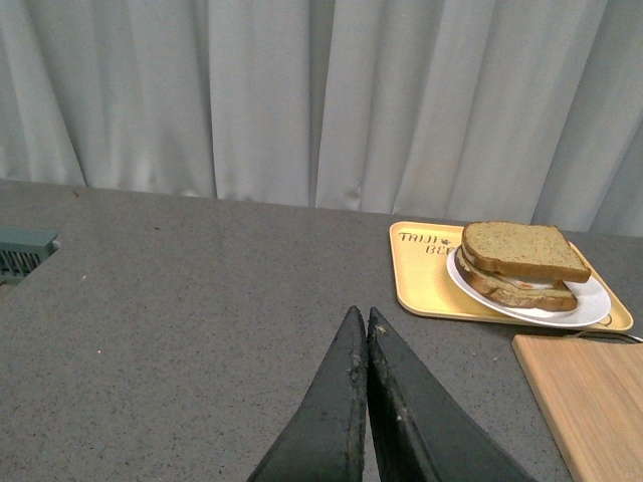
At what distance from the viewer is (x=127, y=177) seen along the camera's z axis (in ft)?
2.52

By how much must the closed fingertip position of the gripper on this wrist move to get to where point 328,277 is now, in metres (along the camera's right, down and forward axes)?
(0.000, 0.026, 0.474)

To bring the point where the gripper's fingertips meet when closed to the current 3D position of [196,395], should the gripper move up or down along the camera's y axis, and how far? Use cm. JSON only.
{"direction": "down", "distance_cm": 12.9}

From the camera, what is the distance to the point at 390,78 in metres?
0.61

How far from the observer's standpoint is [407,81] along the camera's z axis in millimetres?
612

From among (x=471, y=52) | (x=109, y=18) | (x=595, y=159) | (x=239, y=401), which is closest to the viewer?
(x=239, y=401)

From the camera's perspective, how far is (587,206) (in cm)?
70.6

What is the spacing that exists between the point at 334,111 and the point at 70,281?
45.8 cm

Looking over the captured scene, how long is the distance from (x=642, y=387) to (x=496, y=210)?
36.7 cm

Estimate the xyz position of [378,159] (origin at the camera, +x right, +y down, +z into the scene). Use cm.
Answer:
(9.8, -15.0, 68.4)

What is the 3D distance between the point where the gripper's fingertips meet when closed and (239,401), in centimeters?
33.4

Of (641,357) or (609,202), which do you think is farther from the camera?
(609,202)

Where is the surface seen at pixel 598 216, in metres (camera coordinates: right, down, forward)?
(0.508, -0.056, 0.727)

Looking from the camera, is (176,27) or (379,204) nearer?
(176,27)

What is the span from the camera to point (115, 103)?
696 mm

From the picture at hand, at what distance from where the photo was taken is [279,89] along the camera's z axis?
64.1 cm

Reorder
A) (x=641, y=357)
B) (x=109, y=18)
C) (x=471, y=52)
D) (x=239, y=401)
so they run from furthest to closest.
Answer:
(x=109, y=18) → (x=471, y=52) → (x=641, y=357) → (x=239, y=401)

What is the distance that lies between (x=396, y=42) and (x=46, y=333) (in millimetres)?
598

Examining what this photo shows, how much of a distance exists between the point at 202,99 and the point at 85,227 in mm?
286

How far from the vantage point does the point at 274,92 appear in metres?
0.64

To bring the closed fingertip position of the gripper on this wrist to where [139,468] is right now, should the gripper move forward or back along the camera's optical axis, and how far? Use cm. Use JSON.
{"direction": "forward", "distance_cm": 23.2}

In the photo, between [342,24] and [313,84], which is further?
[313,84]

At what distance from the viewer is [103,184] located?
78.0cm

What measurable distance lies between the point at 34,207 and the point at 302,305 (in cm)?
53.8

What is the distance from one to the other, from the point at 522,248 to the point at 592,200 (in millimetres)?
288

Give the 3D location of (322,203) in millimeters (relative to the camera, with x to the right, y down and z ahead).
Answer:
(2, -81, 744)

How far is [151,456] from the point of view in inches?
13.49
